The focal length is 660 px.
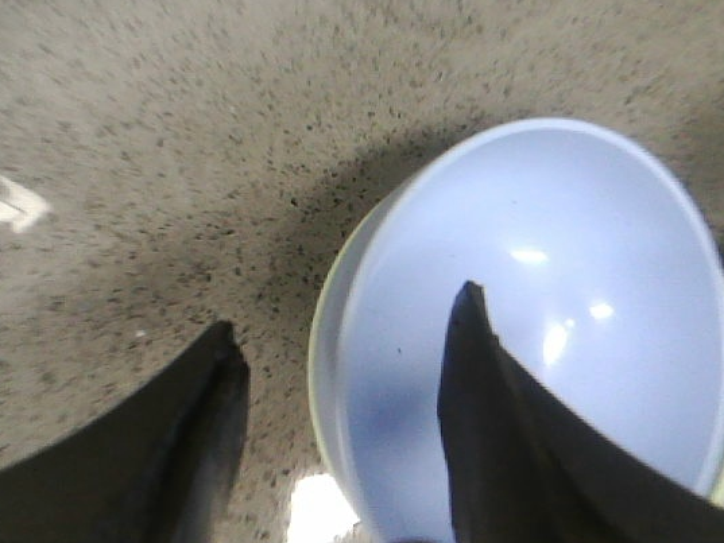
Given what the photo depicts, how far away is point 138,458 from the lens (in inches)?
2.99

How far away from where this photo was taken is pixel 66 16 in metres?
0.241

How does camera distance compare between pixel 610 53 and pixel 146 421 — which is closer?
pixel 146 421

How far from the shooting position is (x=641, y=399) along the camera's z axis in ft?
0.735

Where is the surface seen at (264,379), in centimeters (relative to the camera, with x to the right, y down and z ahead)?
(-3.4, 3.8, 23.7)

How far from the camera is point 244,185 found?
0.799 ft

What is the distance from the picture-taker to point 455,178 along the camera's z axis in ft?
0.662

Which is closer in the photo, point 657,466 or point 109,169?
point 657,466

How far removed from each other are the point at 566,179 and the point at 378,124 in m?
0.080

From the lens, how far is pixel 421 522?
19.5 centimetres

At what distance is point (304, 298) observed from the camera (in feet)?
0.796

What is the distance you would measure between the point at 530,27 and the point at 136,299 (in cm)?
18.8

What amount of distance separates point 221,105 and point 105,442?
0.187m

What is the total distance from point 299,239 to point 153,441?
0.168 meters

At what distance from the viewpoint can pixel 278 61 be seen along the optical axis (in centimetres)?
25.1

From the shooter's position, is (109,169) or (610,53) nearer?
(109,169)

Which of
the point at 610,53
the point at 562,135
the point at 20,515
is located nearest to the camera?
the point at 20,515

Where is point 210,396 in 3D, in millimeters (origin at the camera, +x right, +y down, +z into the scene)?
(-22, 18, 97)

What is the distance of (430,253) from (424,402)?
1.92 inches

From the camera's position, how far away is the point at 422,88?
0.847 feet

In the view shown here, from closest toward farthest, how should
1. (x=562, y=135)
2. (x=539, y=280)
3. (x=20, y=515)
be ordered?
(x=20, y=515)
(x=562, y=135)
(x=539, y=280)

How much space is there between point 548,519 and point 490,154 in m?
0.134

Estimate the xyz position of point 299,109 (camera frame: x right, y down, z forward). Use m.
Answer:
(-0.024, -0.062, 0.250)
